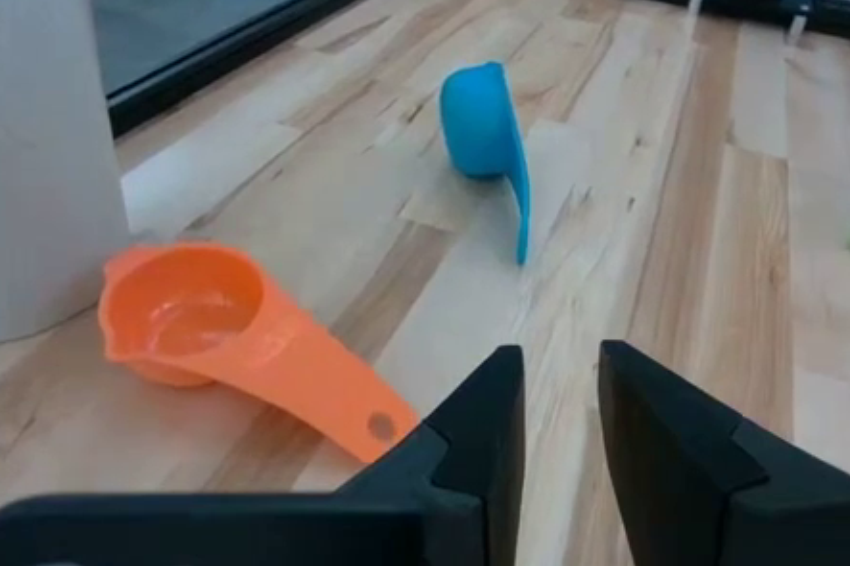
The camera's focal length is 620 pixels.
Prompt: to get to the light blue cup at pixel x=478, y=104, which way does the gripper go and how far on each axis
(A) 2.4 cm left, then 2.0 cm up, then 25.5 cm forward
(B) 2.4 cm right, then 2.0 cm up, then 25.5 cm forward
Response: (A) 2.4 cm left, then 2.0 cm up, then 25.5 cm forward

Prompt: Which way must you shift to be aligned with the orange cup at pixel x=204, y=325: left or right?
(A) left
(B) right
Response: (A) left

Prompt: How far forward must the end effector still travel before its fingertips draw level with the white plant pot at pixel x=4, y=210?
(A) 12.3 cm
(B) 7.8 cm
(C) 19.5 cm
Response: (A) 12.3 cm

